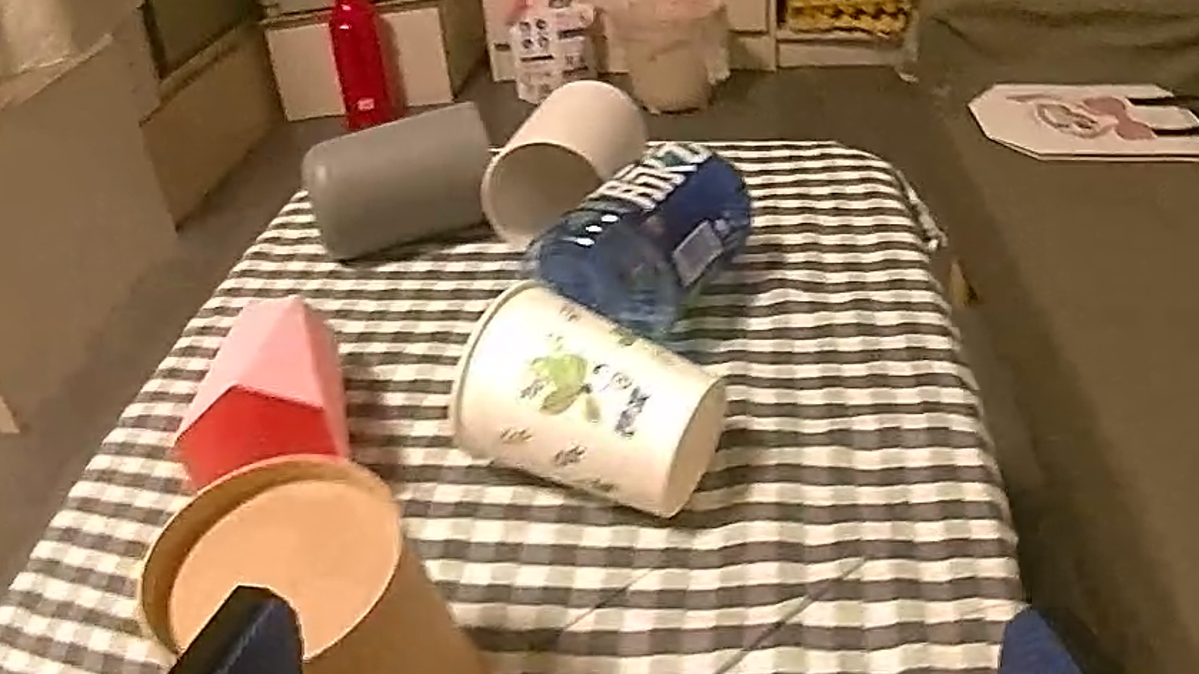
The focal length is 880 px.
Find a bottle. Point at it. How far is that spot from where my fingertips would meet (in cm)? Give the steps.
Where the fingertips would meet: pixel (662, 591), depth ≈ 12.9 cm
Bottle: pixel (666, 224), depth ≈ 37.4 cm
Ahead = object depth − fingertip depth = 37.4 − 12.9 = 24.5 cm
Right of the fingertips ≈ 0.4 cm
Down from the fingertips ≈ -8.9 cm
Distance = √(ahead² + right² + down²) = √(24.5² + 0.4² + (-8.9)²) = 26.1 cm
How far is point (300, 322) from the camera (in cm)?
35.1
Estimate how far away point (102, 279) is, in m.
1.394
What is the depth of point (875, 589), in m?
0.281
